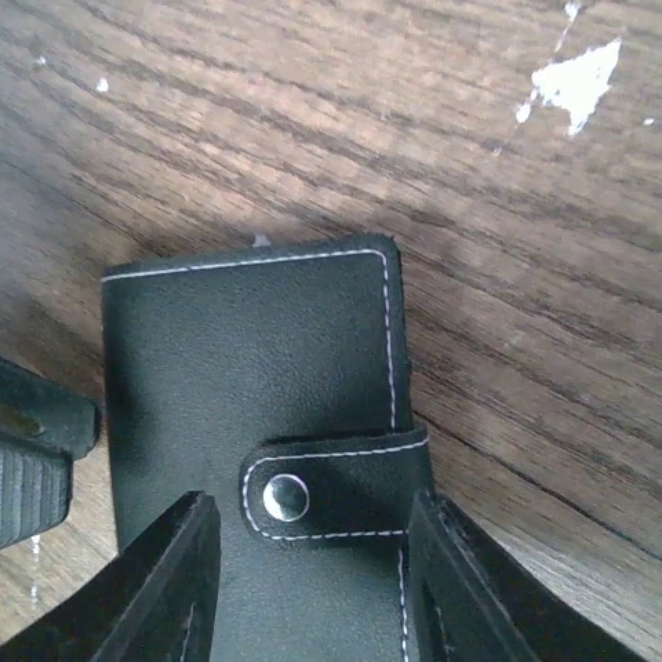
Operator: Turn the picture a quarter turn counterclockwise: would the white scuff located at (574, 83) be above or below the round metal snap?
Robot: Above.
Operator: Suppose the picture is spun 180°: on which side of the round metal snap does the white scuff land, left or right?
Robot: Left.
